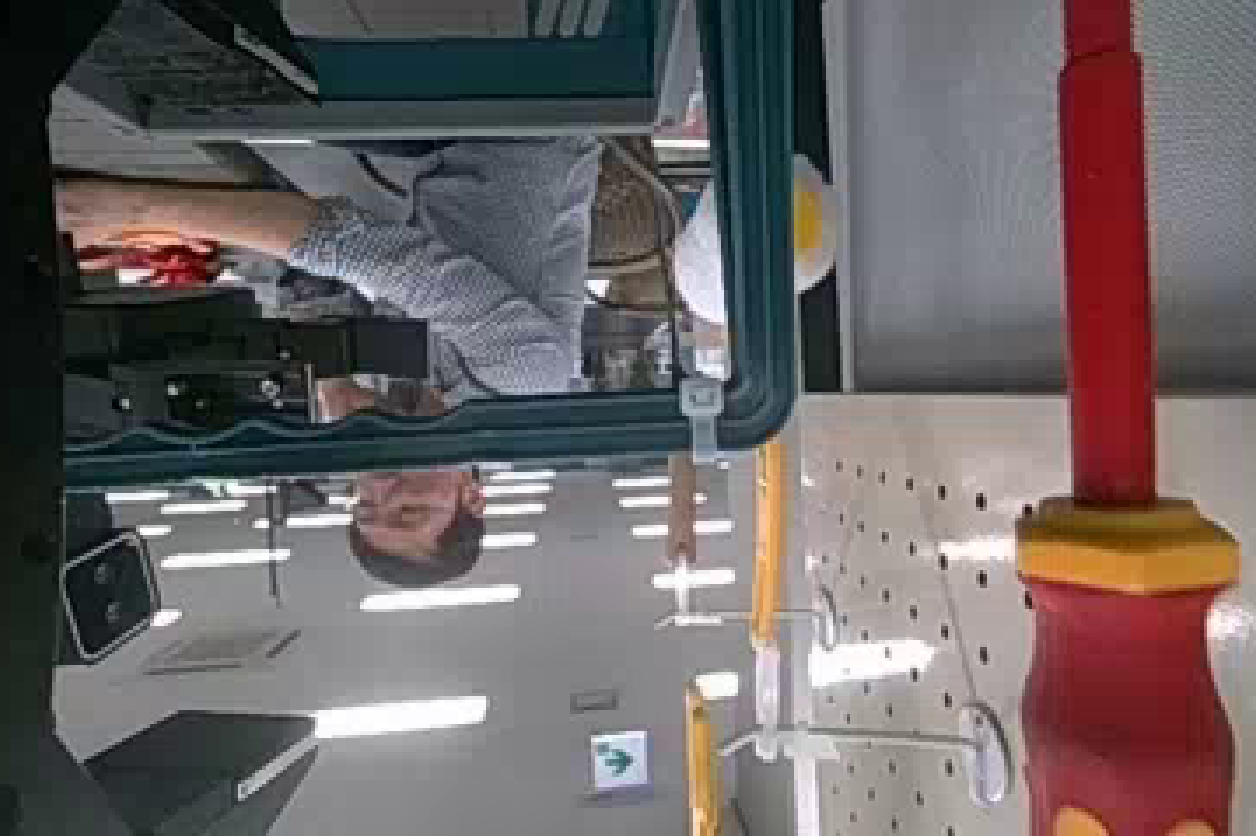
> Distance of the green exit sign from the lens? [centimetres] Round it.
311
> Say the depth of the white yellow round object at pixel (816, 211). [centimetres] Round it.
22
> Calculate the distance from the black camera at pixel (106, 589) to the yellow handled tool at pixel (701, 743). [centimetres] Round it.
29
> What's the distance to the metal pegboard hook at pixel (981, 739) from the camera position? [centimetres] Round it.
28
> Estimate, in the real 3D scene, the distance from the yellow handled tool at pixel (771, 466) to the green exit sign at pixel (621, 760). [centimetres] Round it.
318
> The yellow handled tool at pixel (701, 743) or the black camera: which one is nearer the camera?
black camera
